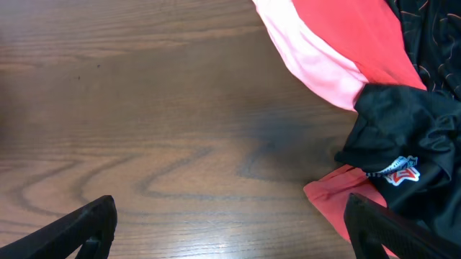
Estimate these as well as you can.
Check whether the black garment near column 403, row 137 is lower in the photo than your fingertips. No.
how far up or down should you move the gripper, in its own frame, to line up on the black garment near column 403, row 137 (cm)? Shift 4.7 centimeters down.
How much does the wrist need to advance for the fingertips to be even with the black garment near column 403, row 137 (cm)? Around 16.6 centimeters to go.
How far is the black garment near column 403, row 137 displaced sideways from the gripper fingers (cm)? 19.9 centimeters right.
